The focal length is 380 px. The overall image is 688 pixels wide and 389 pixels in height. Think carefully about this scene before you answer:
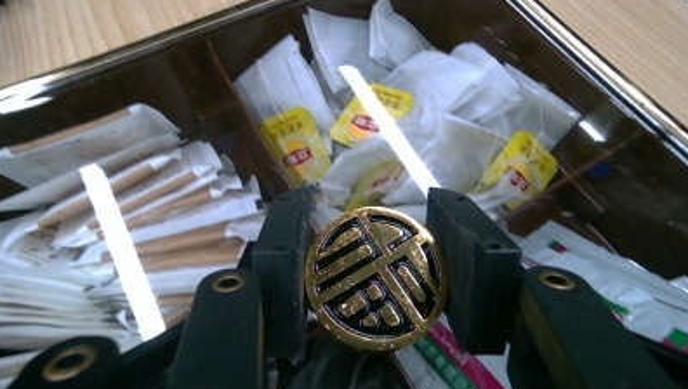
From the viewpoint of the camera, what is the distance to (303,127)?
15.9 cm

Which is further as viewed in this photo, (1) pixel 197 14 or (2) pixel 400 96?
(1) pixel 197 14

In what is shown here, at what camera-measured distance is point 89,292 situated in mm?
118

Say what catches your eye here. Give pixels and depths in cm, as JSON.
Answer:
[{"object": "round black-and-gold coin", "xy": [377, 276], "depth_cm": 8.2}, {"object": "divider", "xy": [245, 113], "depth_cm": 14.8}]

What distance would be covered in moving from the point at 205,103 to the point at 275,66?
4.0cm

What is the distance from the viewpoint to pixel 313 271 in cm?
8.3

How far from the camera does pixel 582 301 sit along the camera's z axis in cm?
6.3

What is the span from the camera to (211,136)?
181mm

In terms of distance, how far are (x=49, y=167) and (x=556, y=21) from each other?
21.2 cm

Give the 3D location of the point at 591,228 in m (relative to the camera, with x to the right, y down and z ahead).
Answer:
(0.114, 0.016, 0.176)

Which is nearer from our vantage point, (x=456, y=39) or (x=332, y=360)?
(x=332, y=360)

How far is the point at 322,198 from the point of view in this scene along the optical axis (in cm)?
14.1

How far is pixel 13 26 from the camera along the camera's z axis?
23.4 centimetres

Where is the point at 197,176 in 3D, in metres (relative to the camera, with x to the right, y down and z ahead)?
(-0.060, -0.007, 0.153)

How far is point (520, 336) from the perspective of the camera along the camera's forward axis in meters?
0.071

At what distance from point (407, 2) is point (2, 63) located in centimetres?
24.0

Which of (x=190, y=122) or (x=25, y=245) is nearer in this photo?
(x=25, y=245)

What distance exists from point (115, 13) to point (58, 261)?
19.0 cm
